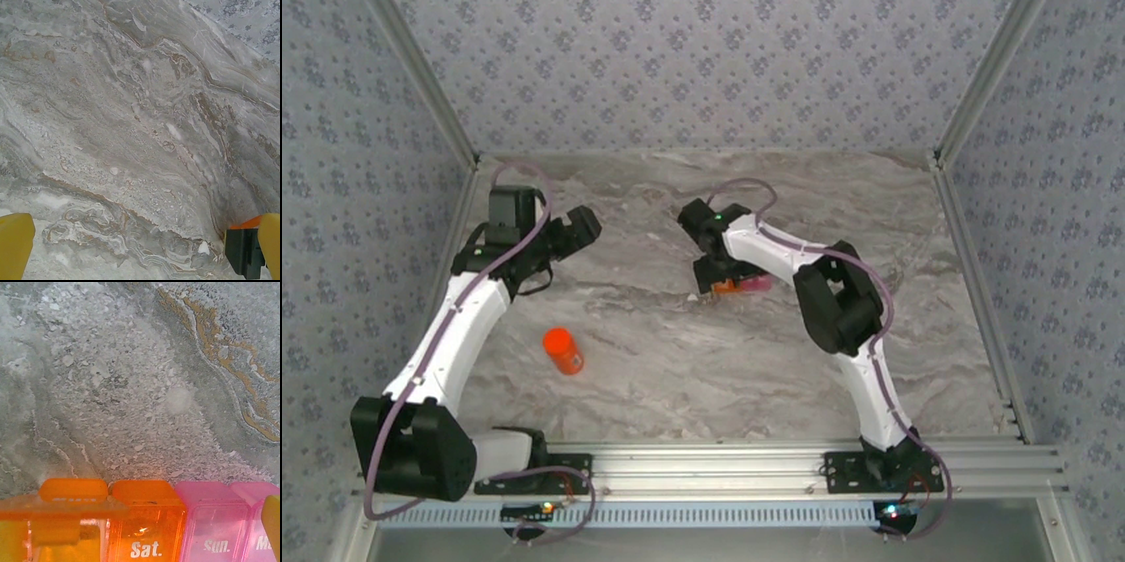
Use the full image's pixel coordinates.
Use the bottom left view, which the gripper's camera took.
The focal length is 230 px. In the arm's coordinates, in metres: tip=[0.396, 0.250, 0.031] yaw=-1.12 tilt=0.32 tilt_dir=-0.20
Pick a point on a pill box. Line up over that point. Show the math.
Pill box: pixel (206, 533)
Going straight down, the gripper lands at: (151, 508)
Gap right in the image ≈ 0.021 m
Gap up in the image ≈ -0.009 m
Image right, in the arm's axes = (cos(yaw), sin(yaw)) = (cos(-1.12), sin(-1.12)) = (0.436, -0.900)
Image up, in the arm's axes = (-sin(yaw), cos(yaw)) = (0.900, 0.436)
Move = gap right * image right + gap up * image up = 0.021 * (0.436, -0.900) + (-0.009) * (0.900, 0.436) = (0.001, -0.023) m
Goal = tip + move = (0.396, 0.250) + (0.001, -0.023) = (0.397, 0.227) m
Length of the move = sqrt(0.001^2 + (-0.023)^2) = 0.023 m
Already lined up (within 0.02 m)? 0.023 >= 0.02, so no
